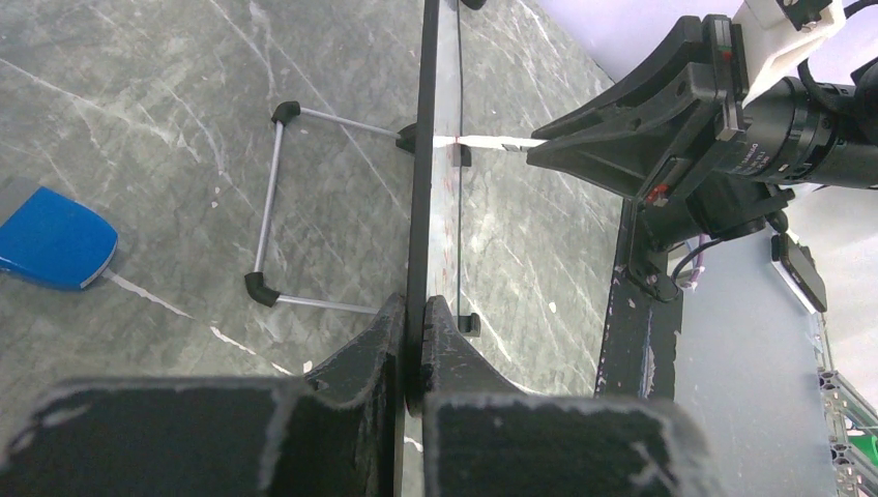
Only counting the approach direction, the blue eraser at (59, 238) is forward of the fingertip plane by 6.2 centimetres.
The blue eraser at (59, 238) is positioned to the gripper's left.
